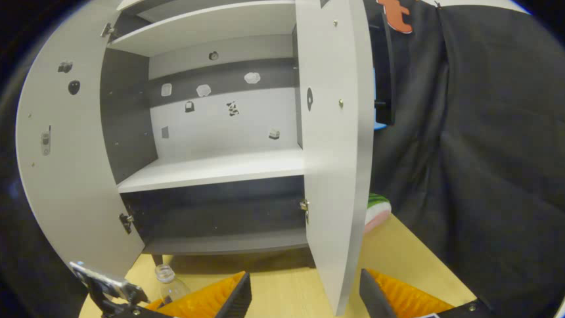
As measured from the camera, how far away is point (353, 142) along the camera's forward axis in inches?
6.85

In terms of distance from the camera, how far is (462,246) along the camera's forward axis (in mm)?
670

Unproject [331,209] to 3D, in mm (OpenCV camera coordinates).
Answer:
(63, 74, 257)

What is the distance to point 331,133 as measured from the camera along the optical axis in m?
0.23

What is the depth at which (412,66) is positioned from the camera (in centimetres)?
69.0

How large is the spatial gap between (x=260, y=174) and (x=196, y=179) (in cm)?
14.1

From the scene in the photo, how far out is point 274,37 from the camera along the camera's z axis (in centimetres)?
60.1

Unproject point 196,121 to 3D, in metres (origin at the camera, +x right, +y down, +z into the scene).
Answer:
(-0.285, -0.146, 0.645)

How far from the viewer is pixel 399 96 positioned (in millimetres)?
742

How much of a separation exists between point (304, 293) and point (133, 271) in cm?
65.8

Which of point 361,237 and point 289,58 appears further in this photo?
point 289,58

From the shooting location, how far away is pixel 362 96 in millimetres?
156

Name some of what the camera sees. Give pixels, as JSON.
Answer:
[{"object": "black cloth wall", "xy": [491, 163]}]

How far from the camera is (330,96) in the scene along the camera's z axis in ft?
0.73

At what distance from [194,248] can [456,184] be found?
3.608 feet

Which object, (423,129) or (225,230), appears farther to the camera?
(423,129)

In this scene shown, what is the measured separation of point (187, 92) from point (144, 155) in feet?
0.87

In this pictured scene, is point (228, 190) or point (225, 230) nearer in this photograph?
point (225, 230)
